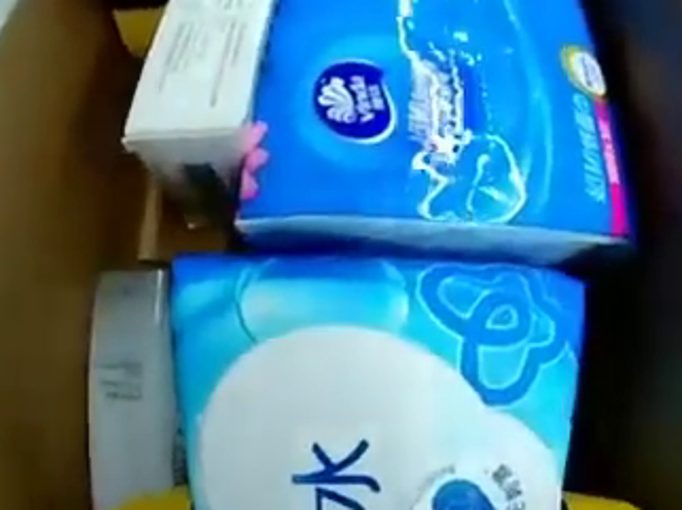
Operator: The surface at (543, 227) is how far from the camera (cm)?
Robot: around 9.0 cm
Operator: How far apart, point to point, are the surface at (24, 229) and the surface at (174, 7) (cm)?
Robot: around 6.7 cm
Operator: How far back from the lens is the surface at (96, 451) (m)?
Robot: around 0.102 m
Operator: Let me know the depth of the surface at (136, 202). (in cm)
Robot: around 14.4 cm
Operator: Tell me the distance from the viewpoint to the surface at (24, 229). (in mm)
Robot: around 87 mm
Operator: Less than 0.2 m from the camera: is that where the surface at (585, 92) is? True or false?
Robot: true
